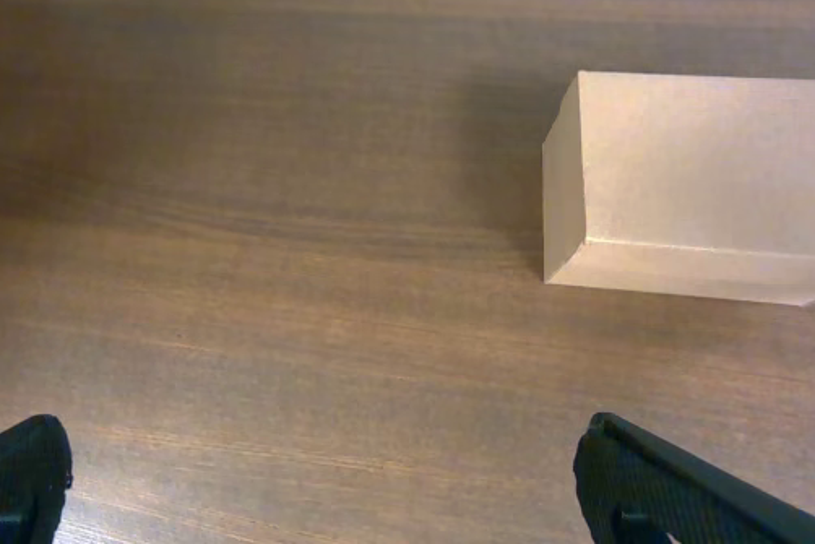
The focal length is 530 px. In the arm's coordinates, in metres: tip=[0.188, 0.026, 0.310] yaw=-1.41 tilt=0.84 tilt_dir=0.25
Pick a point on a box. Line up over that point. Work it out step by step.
Box: at (697, 163)
Spot straight below the gripper: (373, 460)
Error right in the picture ≈ 0.222 m
Error up in the picture ≈ 0.184 m
Picture right, in the arm's axes = (cos(yaw), sin(yaw)) = (cos(-1.41), sin(-1.41)) = (0.160, -0.987)
Picture up, in the arm's axes = (-sin(yaw), cos(yaw)) = (0.987, 0.160)
Move = error right · picture right + error up · picture up = 0.222 · (0.160, -0.987) + 0.184 · (0.987, 0.160) = (0.217, -0.190) m
Goal = tip + move = (0.188, 0.026) + (0.217, -0.190) = (0.405, -0.164) m
Length of the move = √(0.217² + (-0.190)²) = 0.288 m
Already lined up (within 0.02 m)? 0.288 ≥ 0.02, so no
